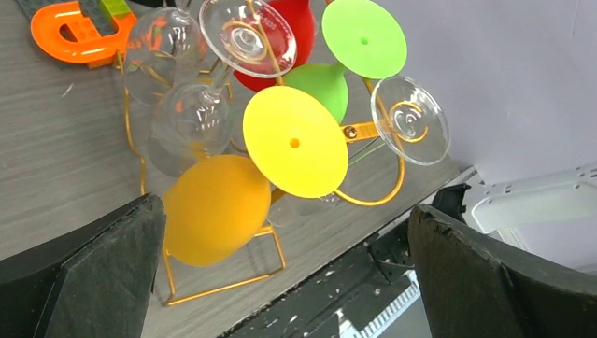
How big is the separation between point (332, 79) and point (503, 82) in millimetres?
608

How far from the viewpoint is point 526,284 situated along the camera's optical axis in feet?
0.25

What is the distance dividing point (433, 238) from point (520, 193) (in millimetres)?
486

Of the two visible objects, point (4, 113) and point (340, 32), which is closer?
point (340, 32)

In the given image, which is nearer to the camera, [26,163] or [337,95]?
[337,95]

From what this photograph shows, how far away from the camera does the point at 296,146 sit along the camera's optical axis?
0.25 meters

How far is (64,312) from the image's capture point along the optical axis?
0.277 ft

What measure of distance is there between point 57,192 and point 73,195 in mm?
17

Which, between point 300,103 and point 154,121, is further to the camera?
point 154,121

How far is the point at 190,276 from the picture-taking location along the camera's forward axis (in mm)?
513

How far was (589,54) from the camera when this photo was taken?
701 millimetres

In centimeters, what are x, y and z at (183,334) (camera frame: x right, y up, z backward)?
(-13.7, -19.8, -48.2)

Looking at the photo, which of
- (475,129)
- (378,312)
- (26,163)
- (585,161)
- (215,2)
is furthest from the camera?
(475,129)

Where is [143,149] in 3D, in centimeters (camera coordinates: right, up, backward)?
(-21.2, 2.6, -54.8)

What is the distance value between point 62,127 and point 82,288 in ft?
1.61

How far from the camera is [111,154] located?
1.720 ft

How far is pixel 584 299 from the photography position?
0.06m

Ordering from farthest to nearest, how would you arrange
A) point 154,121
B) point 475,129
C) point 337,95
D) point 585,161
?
point 475,129 > point 585,161 > point 337,95 > point 154,121

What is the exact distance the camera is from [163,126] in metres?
0.33

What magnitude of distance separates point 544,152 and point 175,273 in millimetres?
735

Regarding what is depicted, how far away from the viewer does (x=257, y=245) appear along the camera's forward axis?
57.8cm

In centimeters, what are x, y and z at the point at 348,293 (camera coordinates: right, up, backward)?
(7.6, -19.1, -62.2)

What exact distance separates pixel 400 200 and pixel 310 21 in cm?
44.1
